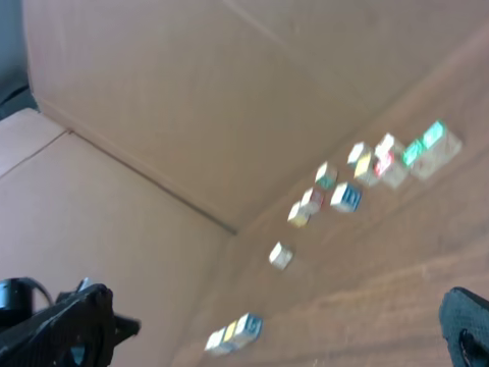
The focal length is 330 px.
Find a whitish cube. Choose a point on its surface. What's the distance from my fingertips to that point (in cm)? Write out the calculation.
Where the fingertips would meet: at (284, 303), depth ≈ 9.5 cm
Whitish cube: at (345, 198), depth ≈ 50.3 cm
Forward = object depth - fingertip depth = 50.3 - 9.5 = 40.8 cm
Right of the fingertips ≈ 9.2 cm
Down from the fingertips ≈ -1.0 cm
Straight-line distance = sqrt(forward^2 + right^2 + down^2) = sqrt(40.8^2 + 9.2^2 + (-1.0)^2) = 41.8 cm
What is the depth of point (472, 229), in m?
0.297
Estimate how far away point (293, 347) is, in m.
0.436
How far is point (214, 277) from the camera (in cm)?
103.5
